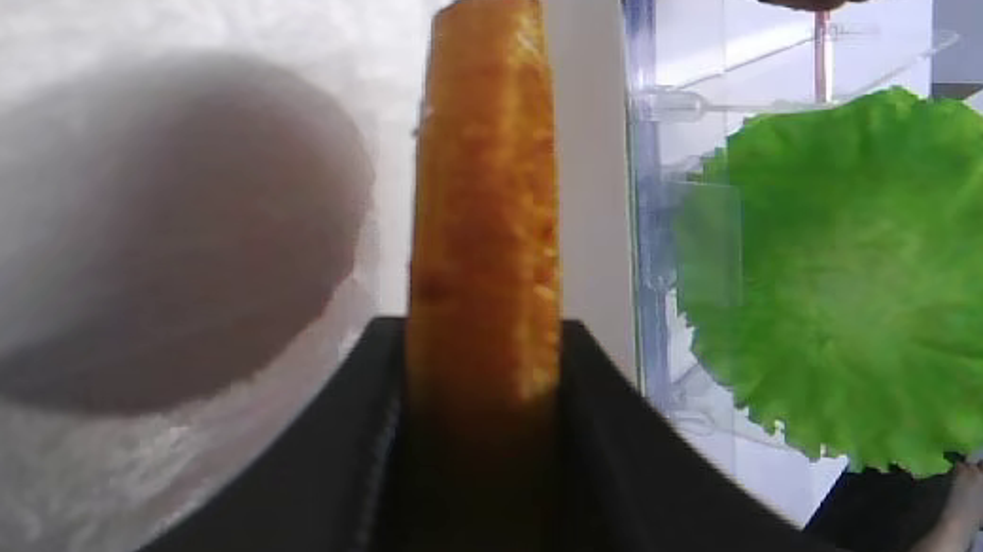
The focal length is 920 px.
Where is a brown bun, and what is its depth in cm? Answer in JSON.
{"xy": [482, 329], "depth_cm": 9.8}
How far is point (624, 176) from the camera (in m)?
0.24
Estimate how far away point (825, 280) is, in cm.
29.6
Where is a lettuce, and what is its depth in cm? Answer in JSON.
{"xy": [891, 324], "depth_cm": 29.0}
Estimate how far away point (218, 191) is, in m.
0.17
